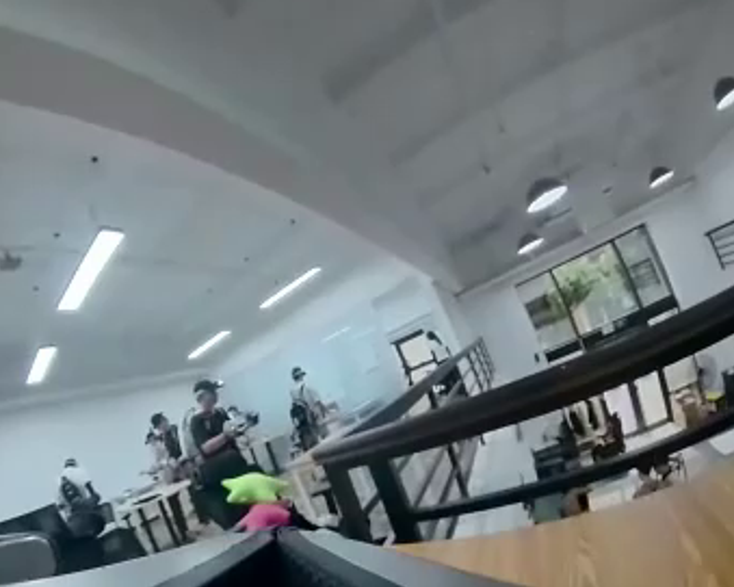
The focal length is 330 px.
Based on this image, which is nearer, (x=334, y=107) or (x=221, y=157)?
(x=221, y=157)

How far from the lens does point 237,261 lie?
190.98 inches

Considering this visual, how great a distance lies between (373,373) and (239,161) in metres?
4.365

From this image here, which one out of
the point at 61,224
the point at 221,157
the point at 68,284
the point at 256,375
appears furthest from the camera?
the point at 256,375

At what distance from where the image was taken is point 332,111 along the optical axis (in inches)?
124.63

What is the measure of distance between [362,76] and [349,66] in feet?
0.668

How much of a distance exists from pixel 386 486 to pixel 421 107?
3880mm

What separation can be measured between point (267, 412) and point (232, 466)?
395.5cm

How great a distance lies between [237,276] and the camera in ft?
16.972

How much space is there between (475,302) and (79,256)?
6723 millimetres

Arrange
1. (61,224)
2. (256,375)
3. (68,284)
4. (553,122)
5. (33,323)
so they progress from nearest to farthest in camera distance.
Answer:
(68,284), (61,224), (33,323), (553,122), (256,375)

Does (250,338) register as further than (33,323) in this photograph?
Yes

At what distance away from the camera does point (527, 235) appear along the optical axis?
20.411 feet

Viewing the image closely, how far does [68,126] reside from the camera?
5.853 ft

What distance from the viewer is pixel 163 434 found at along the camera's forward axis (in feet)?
10.927

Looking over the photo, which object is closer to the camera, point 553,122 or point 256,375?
point 553,122

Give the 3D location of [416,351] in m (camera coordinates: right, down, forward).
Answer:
(0.824, 0.927, 5.367)

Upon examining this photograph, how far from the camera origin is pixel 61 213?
7.557 feet

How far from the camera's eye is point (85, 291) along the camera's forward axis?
2281 millimetres

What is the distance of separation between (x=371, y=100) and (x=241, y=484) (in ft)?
11.709

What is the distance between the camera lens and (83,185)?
2275 millimetres

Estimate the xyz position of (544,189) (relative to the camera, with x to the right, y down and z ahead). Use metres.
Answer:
(1.976, -1.187, 3.647)

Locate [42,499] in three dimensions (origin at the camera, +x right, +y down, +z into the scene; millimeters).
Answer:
(-4531, 2753, 2567)
